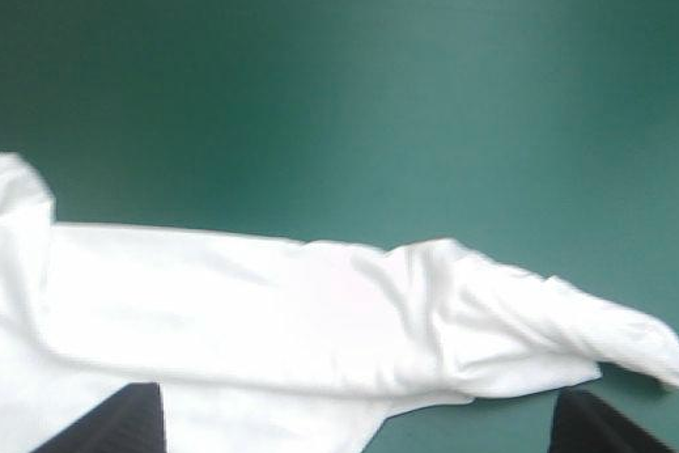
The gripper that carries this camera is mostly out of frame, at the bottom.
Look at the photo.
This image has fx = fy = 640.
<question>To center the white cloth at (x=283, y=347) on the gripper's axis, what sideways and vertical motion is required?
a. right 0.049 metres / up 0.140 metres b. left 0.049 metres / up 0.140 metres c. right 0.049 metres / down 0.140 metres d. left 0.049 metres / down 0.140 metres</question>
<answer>d</answer>
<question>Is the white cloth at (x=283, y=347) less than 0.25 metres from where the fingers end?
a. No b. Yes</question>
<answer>a</answer>
